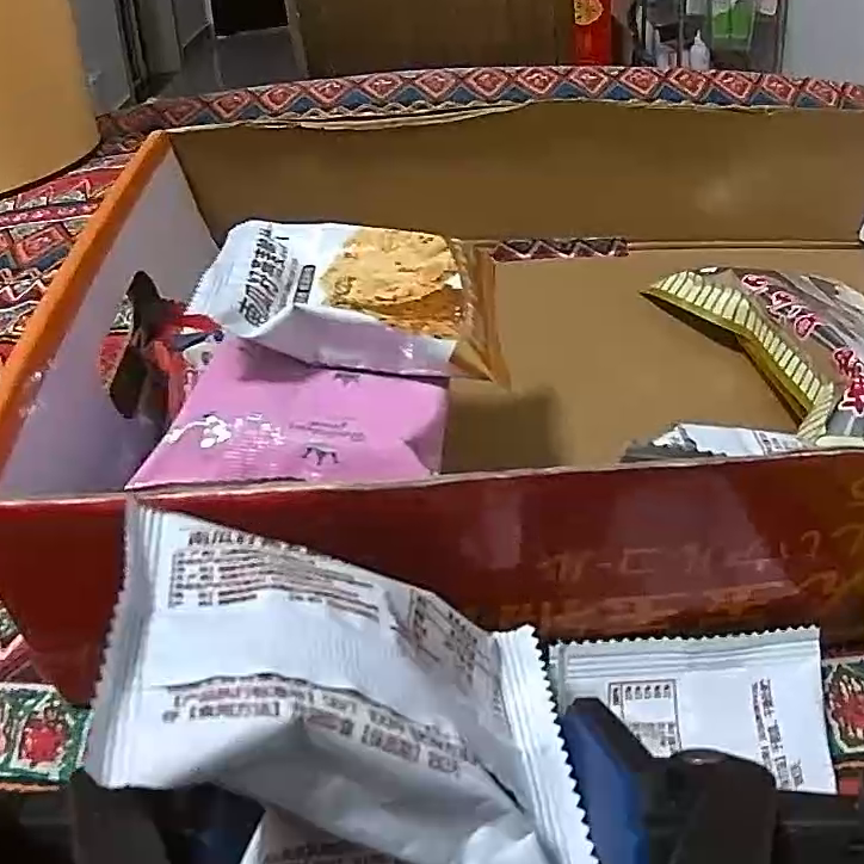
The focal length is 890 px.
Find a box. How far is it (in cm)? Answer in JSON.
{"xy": [535, 529], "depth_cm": 16.5}
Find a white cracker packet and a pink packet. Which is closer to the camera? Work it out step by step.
White cracker packet: pixel (283, 674), depth ≈ 11.4 cm
Pink packet: pixel (257, 417), depth ≈ 20.4 cm
Comparison: 11.4 < 20.4
Closer: white cracker packet
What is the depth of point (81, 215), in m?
0.45
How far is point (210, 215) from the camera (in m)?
0.35
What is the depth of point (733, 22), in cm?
164.0
